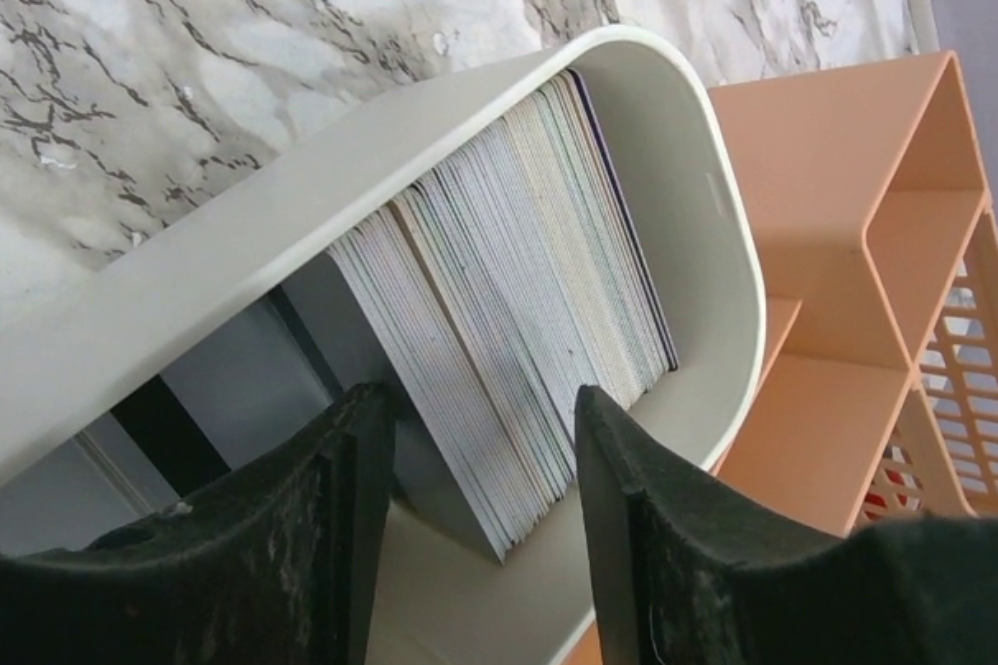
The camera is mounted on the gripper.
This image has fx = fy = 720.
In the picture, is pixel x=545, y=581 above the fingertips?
no
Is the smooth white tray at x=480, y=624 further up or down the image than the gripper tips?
down
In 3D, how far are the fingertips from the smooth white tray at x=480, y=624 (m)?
0.047
